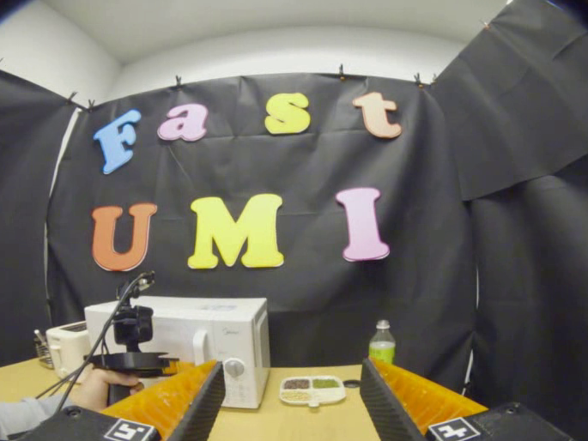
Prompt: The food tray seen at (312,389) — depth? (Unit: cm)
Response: about 56.9 cm

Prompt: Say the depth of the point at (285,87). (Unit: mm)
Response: about 1147 mm

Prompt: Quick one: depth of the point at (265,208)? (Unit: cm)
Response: about 99.7 cm

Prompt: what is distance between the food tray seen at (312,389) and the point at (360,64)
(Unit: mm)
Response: about 1760 mm

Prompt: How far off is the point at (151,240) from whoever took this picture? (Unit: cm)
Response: about 96.0 cm

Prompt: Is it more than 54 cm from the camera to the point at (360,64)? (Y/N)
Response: Y

